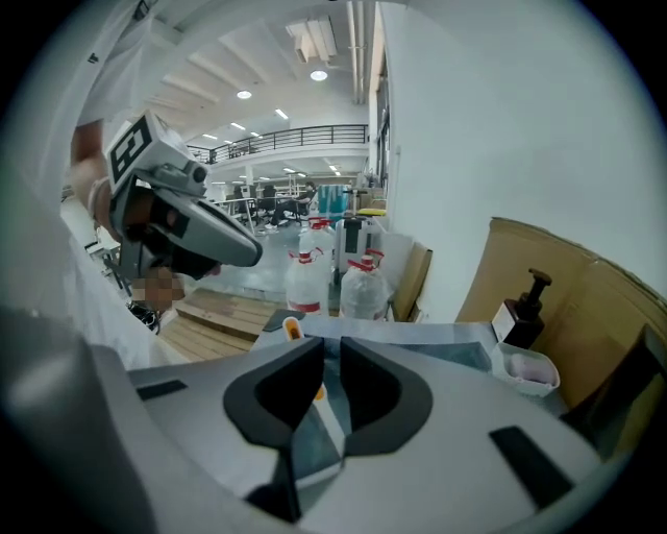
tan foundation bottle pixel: No tan foundation bottle visible
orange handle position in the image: (292, 330)
